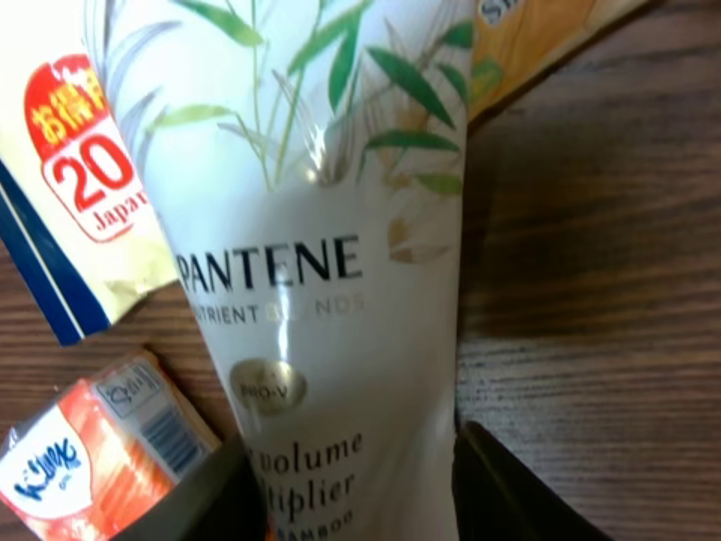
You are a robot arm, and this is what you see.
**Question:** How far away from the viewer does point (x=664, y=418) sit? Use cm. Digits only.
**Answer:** 11.4

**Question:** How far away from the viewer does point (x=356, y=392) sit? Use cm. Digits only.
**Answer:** 6.9

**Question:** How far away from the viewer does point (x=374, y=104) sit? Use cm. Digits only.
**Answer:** 6.2

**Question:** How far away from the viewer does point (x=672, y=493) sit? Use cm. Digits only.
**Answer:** 11.9

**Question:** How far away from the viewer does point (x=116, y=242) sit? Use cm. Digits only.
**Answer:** 11.4

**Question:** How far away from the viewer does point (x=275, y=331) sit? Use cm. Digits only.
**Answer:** 6.6

